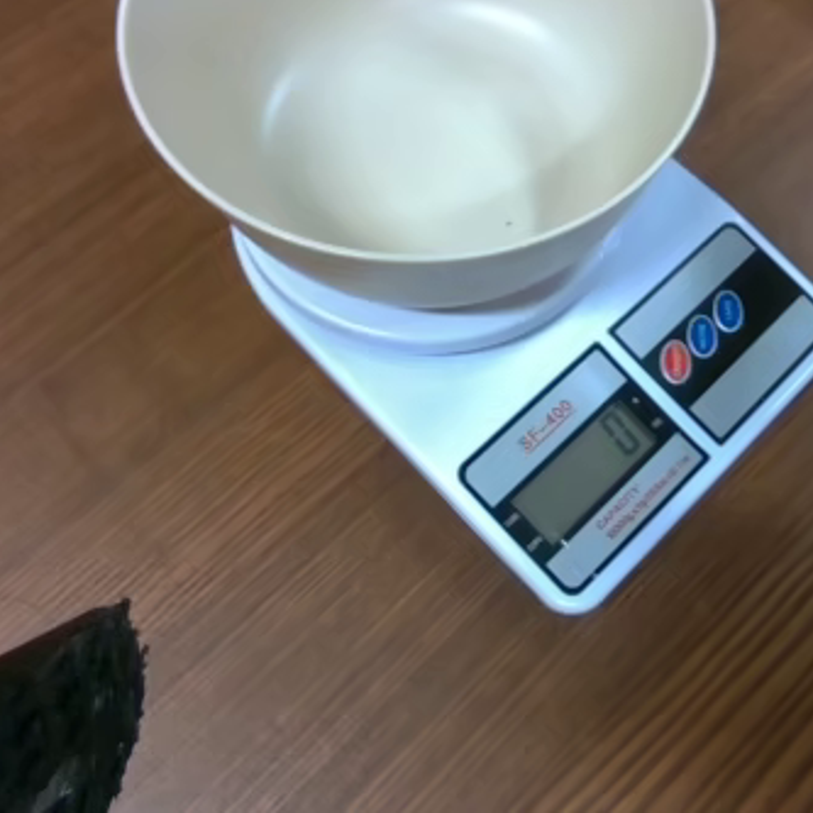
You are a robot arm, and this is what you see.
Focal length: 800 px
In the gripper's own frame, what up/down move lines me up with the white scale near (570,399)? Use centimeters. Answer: down 5.4
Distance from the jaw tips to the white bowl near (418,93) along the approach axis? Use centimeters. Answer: 23.3
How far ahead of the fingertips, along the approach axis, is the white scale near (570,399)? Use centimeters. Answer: 16.8
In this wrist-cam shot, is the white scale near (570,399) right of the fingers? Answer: Yes.
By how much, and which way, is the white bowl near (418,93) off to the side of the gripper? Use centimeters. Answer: left 3.9
